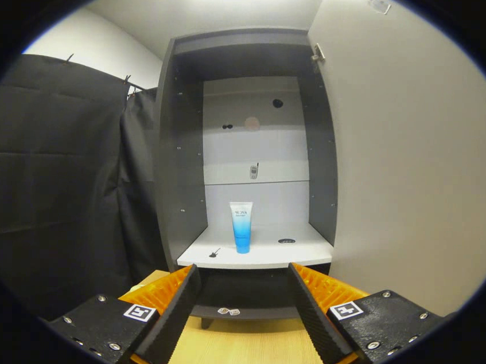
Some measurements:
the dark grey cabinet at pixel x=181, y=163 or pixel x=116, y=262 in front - the dark grey cabinet at pixel x=181, y=163
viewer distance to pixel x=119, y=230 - 843 millimeters
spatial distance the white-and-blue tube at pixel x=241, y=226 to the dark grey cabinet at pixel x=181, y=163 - 219 millimeters
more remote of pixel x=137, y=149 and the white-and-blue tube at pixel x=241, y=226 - pixel x=137, y=149
